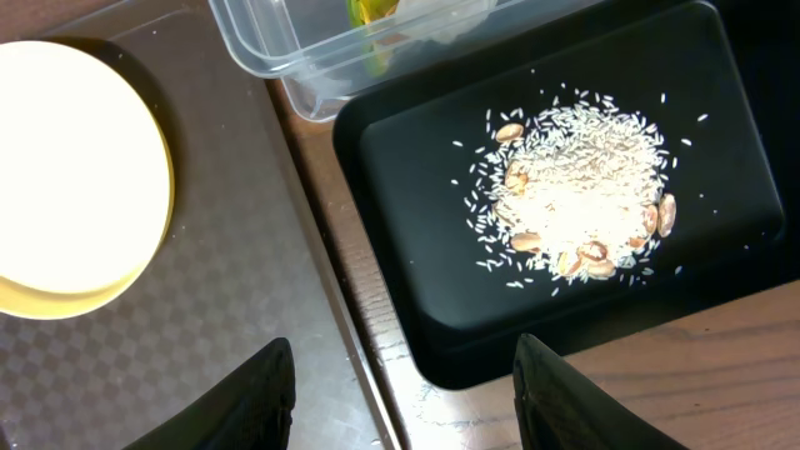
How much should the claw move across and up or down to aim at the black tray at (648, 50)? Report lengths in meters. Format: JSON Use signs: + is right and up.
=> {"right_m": 0.163, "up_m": 0.065}
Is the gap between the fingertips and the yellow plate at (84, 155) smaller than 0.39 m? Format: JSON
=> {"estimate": true}
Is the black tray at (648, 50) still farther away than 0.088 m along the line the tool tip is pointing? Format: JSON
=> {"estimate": true}
